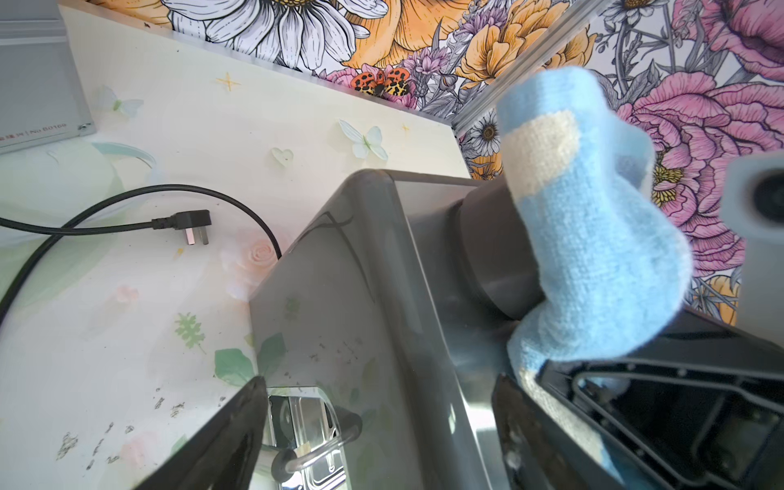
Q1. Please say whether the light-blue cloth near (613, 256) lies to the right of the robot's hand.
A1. Yes.

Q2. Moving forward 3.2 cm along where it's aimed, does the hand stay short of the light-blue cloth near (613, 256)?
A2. No.

